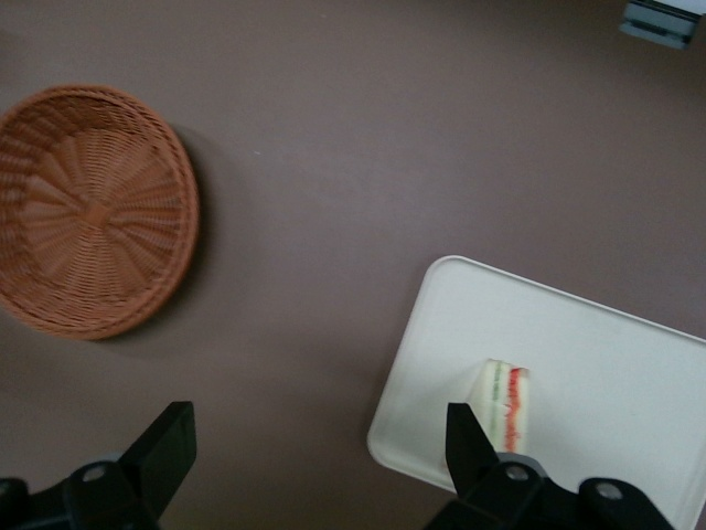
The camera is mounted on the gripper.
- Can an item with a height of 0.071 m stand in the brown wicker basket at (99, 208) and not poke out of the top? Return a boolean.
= false
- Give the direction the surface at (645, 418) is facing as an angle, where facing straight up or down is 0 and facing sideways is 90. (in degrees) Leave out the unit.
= 0
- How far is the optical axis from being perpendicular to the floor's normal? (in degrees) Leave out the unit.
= 84
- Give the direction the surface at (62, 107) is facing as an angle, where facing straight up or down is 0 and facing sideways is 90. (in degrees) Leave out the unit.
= 57
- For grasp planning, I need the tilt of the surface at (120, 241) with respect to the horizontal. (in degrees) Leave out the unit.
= 1
